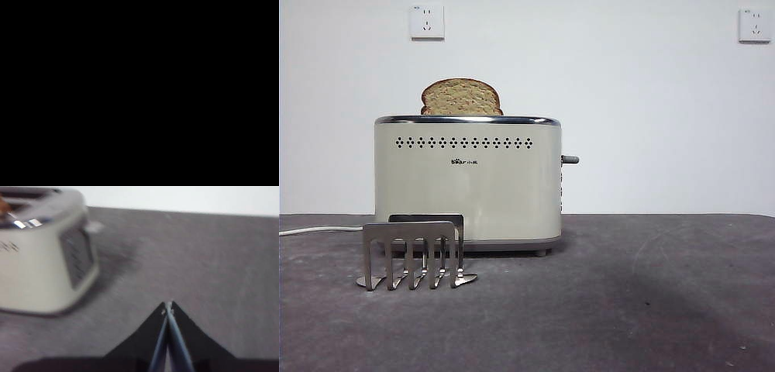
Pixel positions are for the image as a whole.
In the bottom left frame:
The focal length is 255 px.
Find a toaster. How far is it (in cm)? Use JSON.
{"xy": [36, 260], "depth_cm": 36.0}
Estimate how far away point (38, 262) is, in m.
0.363
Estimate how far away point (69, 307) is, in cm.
44.1
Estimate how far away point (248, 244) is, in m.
0.617
